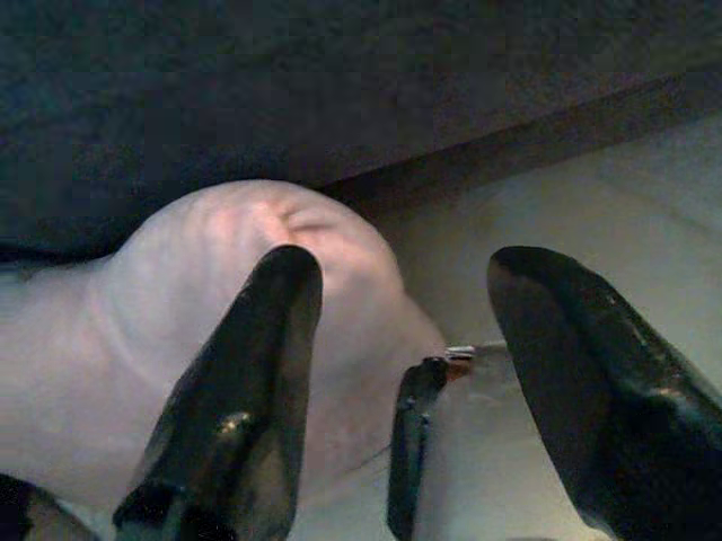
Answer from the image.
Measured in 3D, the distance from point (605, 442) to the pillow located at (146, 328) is 18 cm.
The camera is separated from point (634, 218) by 44 cm.
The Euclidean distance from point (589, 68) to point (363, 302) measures 13 cm.
